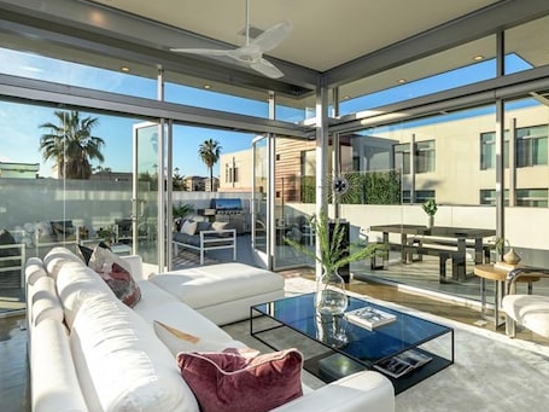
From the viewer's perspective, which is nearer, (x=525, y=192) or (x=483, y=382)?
(x=483, y=382)

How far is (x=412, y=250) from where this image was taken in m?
5.00

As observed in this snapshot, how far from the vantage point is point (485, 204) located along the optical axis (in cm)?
418

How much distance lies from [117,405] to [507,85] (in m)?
4.49

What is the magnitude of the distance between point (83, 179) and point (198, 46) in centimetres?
215

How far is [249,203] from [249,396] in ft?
17.3

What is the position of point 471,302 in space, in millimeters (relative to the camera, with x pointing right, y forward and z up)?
(2342, 4259, -1145)

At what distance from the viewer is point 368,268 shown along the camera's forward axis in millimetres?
5580

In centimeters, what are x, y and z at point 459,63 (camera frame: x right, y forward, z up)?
(228, 440, 176)

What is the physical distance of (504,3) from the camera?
366cm

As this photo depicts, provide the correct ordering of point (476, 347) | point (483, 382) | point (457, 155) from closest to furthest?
point (483, 382) → point (476, 347) → point (457, 155)

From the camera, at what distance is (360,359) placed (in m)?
2.23

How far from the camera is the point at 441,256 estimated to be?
4666mm

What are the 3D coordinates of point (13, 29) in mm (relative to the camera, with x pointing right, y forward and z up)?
(-2700, 3949, 1835)

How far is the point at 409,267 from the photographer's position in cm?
505

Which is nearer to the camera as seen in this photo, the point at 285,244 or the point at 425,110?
the point at 425,110

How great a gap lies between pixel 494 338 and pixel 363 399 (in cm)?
258

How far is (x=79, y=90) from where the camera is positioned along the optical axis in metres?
4.34

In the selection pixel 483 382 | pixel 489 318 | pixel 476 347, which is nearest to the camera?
pixel 483 382

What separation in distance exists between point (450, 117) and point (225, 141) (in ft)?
10.8

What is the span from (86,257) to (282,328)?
1877 mm

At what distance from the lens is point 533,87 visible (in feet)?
12.0

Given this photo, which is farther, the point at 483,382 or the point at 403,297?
the point at 403,297
